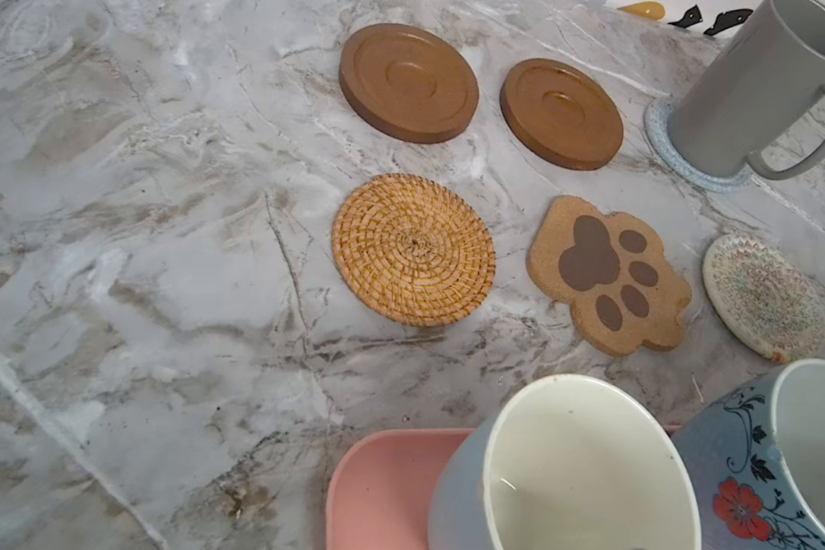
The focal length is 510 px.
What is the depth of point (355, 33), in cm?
39.1
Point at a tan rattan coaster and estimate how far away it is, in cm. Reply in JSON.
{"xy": [414, 249], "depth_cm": 32.2}
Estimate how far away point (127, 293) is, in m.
0.265
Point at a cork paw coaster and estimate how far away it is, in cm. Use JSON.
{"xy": [608, 272], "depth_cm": 35.9}
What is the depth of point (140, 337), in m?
0.257
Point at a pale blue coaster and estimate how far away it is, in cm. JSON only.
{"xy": [666, 145], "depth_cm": 44.9}
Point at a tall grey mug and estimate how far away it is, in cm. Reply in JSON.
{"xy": [741, 94], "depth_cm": 39.3}
